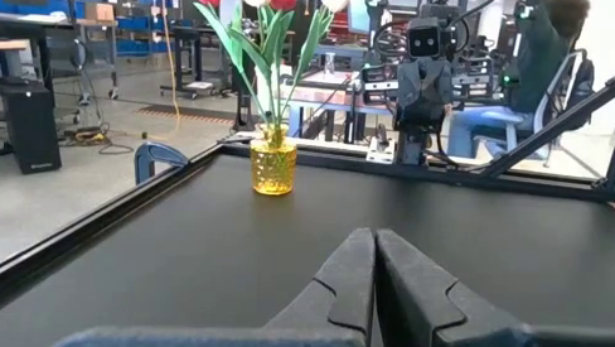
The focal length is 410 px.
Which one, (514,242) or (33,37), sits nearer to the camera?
(514,242)

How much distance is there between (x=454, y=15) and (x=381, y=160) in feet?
0.901

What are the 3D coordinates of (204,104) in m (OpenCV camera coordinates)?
(-1.292, -0.880, 5.318)

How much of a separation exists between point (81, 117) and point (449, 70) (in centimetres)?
456.0

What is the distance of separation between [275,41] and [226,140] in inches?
14.25

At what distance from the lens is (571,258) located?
18.68 inches

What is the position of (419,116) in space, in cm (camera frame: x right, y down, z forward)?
(19.5, -9.9, 70.0)

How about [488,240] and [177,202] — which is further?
[177,202]

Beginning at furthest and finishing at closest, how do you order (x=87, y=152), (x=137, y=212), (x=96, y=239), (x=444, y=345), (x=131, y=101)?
(x=131, y=101), (x=87, y=152), (x=137, y=212), (x=96, y=239), (x=444, y=345)

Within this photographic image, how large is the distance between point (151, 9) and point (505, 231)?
563.9 centimetres

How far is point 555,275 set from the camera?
0.437 m

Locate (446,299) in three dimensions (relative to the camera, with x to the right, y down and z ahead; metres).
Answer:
(0.023, 0.021, 0.065)

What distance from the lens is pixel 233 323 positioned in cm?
35.4

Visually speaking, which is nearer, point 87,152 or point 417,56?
point 417,56

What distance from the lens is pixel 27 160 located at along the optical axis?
3.024 m

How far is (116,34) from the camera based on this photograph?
517.2 cm

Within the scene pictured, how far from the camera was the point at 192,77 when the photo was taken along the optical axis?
573.1 centimetres

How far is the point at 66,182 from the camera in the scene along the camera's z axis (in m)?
2.891

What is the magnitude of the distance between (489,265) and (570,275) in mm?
91

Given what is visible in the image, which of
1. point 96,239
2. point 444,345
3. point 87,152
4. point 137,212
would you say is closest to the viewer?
point 444,345

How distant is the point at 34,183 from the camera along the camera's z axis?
284.3 centimetres

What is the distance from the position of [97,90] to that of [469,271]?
222.01 inches

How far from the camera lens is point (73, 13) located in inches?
159.60
